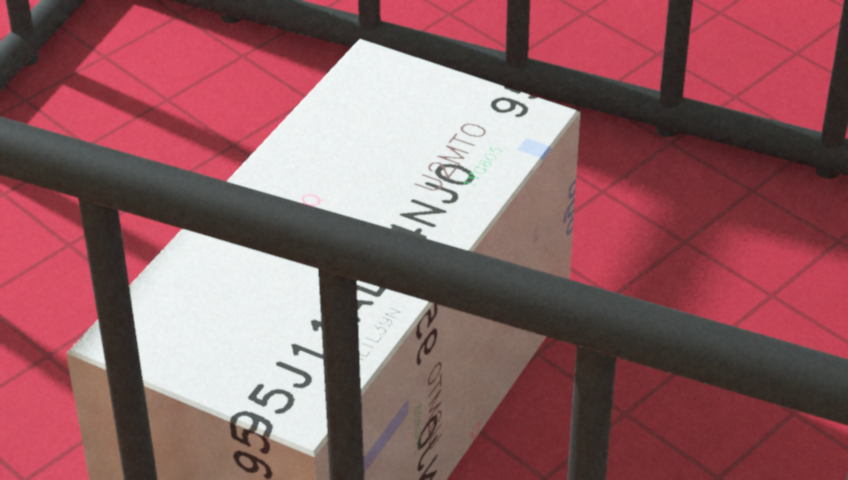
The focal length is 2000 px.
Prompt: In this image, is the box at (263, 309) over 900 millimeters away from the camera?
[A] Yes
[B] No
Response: B

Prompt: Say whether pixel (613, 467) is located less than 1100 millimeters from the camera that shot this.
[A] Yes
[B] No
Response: A

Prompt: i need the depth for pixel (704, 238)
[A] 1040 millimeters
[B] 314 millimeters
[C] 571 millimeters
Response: C

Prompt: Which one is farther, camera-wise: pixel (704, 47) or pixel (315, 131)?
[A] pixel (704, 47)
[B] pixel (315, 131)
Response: A

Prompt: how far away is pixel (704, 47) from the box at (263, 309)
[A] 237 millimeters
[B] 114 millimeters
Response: A

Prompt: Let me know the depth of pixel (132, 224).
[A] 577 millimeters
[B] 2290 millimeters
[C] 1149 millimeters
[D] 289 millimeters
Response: A

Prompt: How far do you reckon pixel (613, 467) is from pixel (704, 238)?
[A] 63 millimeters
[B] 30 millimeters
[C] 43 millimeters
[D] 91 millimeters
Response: D

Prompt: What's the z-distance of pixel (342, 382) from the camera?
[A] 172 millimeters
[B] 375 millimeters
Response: B

